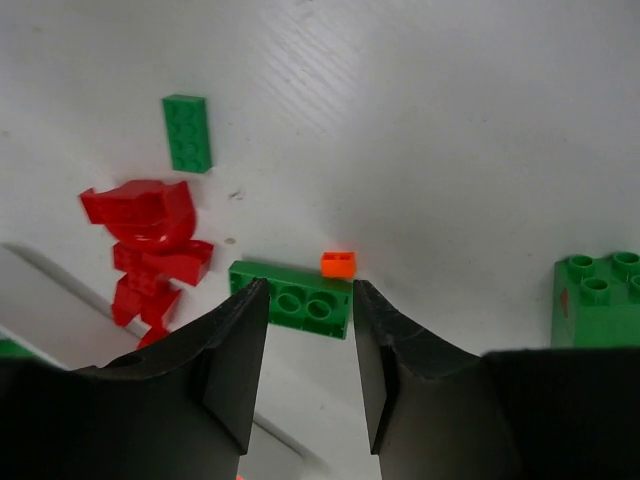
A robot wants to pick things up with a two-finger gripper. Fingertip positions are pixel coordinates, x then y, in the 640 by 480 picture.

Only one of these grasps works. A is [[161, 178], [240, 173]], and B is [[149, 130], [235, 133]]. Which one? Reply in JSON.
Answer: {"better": "B", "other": "blocked"}

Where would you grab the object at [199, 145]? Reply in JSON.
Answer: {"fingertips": [[153, 129], [230, 137]]}

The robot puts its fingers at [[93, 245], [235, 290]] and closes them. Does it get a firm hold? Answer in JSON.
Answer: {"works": true}

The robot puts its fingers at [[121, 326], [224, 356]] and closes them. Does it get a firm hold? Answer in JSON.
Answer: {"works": false, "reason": "slips"}

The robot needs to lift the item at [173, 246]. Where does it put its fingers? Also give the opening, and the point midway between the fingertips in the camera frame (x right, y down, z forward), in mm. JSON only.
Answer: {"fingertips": [[109, 272], [220, 252]], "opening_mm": 79, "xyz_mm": [-90, 10, 217]}

